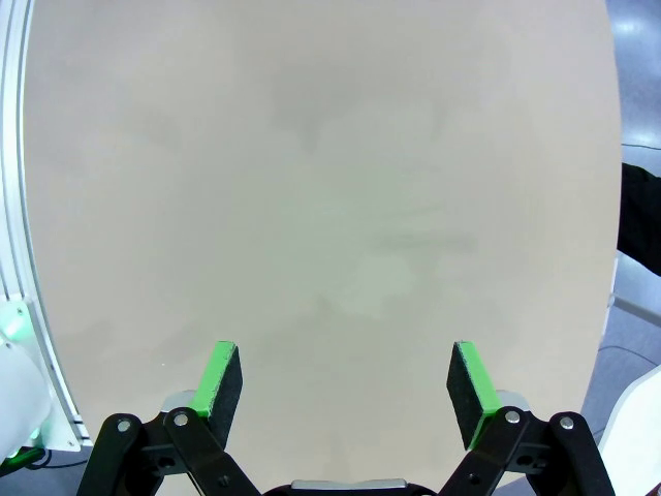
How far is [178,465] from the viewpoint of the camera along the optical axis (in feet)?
0.31

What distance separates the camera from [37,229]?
0.23 metres

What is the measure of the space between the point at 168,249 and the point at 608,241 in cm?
45.7

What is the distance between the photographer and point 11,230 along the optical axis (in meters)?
0.35

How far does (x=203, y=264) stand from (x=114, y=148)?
0.371 ft

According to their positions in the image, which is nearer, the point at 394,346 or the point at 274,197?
the point at 274,197

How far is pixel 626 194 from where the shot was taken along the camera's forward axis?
0.72 meters

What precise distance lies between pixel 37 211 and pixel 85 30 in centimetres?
14.9

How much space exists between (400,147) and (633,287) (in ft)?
6.90

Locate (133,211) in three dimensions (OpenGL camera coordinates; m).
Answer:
(-0.148, 0.034, -0.251)

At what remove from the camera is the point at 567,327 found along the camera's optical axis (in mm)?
367

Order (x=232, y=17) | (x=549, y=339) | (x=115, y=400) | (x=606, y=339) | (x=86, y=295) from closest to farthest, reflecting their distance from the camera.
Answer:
(x=232, y=17)
(x=86, y=295)
(x=115, y=400)
(x=549, y=339)
(x=606, y=339)

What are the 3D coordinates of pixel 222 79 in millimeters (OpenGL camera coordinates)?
(-80, 129, -243)

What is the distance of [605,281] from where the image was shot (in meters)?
0.37

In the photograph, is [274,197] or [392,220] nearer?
[274,197]

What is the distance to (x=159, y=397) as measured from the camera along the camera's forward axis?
11.30 inches

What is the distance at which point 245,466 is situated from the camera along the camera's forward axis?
32.0 centimetres

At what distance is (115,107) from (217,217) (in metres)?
0.12

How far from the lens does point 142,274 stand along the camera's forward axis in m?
0.26

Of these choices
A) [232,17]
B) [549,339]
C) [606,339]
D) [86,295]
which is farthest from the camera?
[606,339]

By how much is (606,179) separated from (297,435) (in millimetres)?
426

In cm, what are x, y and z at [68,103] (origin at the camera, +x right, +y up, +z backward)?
(-20.3, 11.7, -22.0)

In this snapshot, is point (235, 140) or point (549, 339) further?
point (549, 339)
